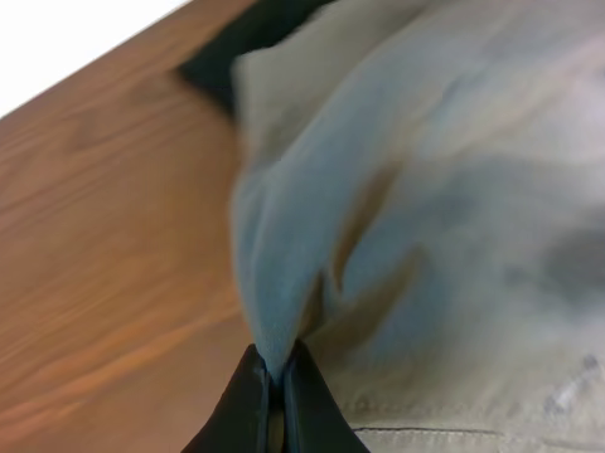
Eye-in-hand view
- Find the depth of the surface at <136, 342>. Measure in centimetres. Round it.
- Maybe 38 cm.
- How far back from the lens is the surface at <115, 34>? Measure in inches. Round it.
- 18 in or so.
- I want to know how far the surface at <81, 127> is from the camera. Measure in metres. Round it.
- Around 0.45 m.
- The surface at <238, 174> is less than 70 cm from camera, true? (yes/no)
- yes
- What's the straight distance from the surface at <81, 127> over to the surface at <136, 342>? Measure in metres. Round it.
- Just about 0.25 m.
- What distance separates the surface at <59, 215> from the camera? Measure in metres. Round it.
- 0.42 m.
